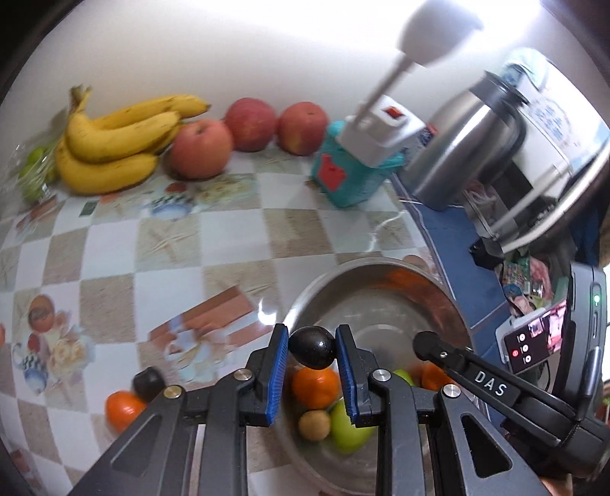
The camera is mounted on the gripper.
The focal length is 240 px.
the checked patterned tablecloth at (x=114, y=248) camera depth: 16.5 cm
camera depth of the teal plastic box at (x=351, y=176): 23.4 cm
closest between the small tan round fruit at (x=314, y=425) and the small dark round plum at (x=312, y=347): the small dark round plum
